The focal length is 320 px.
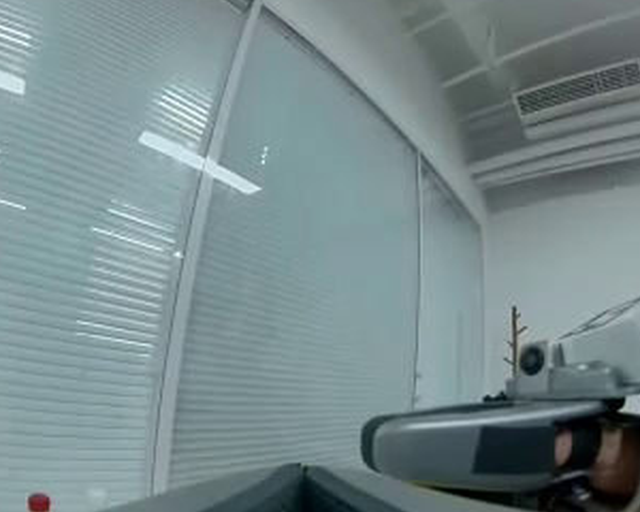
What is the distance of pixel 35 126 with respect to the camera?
521 millimetres

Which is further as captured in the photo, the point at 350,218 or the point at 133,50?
the point at 350,218

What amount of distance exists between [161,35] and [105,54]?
0.191 meters

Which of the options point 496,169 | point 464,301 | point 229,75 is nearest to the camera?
point 229,75

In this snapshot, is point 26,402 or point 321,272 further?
point 321,272

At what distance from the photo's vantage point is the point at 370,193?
4.435 ft

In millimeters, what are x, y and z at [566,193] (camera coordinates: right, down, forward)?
(2057, -582, 2381)

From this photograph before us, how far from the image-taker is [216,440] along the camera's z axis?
668 mm

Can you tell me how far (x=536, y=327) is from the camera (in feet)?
7.038

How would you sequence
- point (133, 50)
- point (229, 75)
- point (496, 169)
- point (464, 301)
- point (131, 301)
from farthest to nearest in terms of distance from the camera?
1. point (496, 169)
2. point (464, 301)
3. point (229, 75)
4. point (133, 50)
5. point (131, 301)

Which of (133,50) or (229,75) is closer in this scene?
(133,50)

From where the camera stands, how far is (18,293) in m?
0.454

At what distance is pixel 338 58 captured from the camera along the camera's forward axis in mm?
1400

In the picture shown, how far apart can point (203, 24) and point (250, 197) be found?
60.0cm

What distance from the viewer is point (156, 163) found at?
71.7 cm

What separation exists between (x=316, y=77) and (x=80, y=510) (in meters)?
1.557

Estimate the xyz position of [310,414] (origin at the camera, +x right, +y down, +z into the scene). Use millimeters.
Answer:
(-25, 479, 893)

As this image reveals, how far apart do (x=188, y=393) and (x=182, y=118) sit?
27.47 inches

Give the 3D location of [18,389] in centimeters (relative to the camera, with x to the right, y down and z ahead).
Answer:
(-55.1, 22.5, 41.2)

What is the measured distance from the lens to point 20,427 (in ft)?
1.287

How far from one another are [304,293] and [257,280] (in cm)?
17.5

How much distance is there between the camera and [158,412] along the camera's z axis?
57.3cm

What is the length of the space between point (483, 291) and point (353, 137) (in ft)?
5.287
